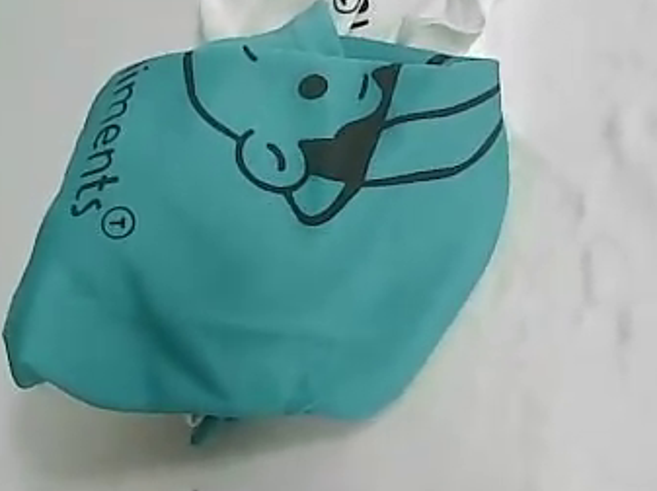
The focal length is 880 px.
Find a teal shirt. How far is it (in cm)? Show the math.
Position in the image: (271, 265)
Edge pixels: (72, 158), (467, 298)
Apparent size = √((467 − 72)² + (298 − 158)²) = 419 px
True size ≈ 15.4 cm
Distance = focal length × true size / apparent size = 880 × 15.4 / 419 = 32.3 cm
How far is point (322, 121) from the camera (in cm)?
30.2
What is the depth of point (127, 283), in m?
0.30
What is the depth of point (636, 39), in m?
0.29
